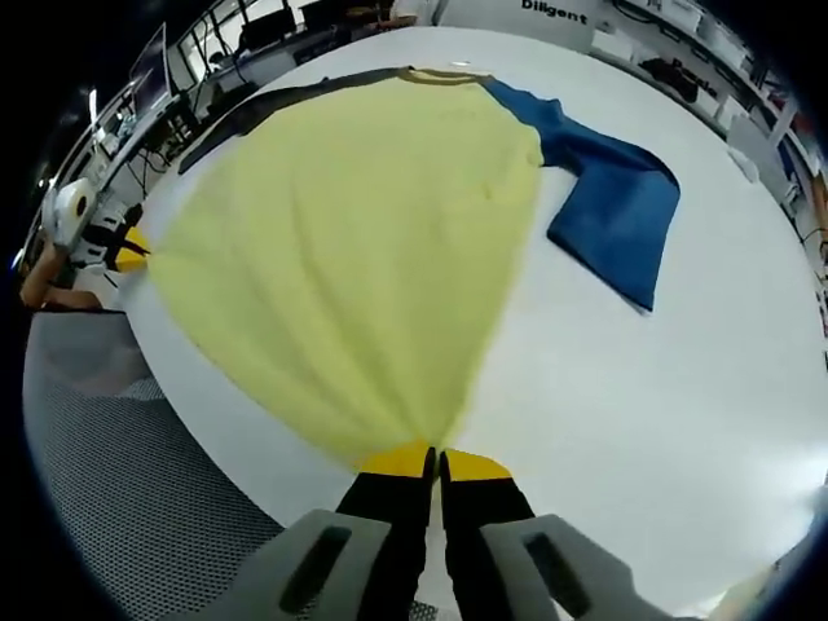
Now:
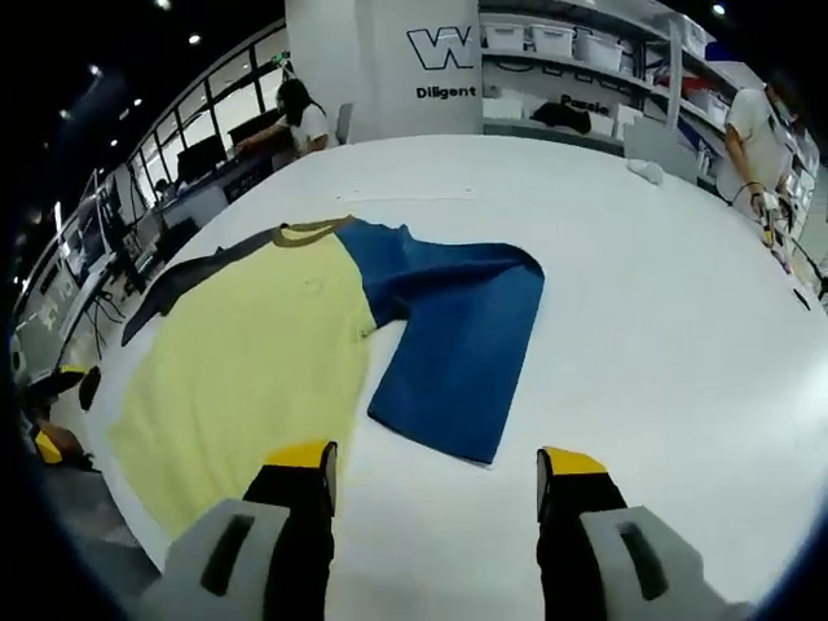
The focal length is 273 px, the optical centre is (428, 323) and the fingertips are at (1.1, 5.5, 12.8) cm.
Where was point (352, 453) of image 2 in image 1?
[524, 268]
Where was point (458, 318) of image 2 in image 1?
[624, 186]
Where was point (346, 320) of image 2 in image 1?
[515, 148]
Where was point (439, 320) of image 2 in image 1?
[608, 179]
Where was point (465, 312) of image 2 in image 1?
[628, 183]
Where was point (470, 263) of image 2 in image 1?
[622, 152]
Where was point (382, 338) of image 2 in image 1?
[551, 175]
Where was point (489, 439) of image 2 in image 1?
[649, 289]
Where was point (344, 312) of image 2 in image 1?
[511, 141]
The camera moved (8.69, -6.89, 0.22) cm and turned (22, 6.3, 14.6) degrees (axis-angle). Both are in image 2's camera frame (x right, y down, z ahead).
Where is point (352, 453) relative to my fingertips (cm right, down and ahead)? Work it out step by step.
Same point in image 1: (524, 268)
Lens distortion: too large to triangulate
Estimated depth ~ 15.3 cm
Right of the camera ~ -4.8 cm
Down from the camera ~ 8.1 cm
From the fingertips = (right, down, depth) - fingertips = (-4.8, 8.1, 15.3) - (1.1, 5.5, 12.8) = (-5.9, 2.6, 2.5) cm
Is that point where the fingertips would close? no
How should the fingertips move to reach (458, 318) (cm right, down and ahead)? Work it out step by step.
Same point in image 1: (624, 186)
Lens distortion: too large to triangulate
Estimated depth ~ 19.8 cm
Right of the camera = (x - centre x) * depth / focal length = (458 - 428) * 19.8 / 273 = 2.2 cm
Down from the camera = (y - centre y) * depth / focal length = (318 - 323) * 19.8 / 273 = -0.4 cm
From the fingertips = (right, down, depth) - fingertips = (2.2, -0.4, 19.8) - (1.1, 5.5, 12.8) = (1.1, -5.9, 7.0) cm
Is that point where the fingertips would close? no
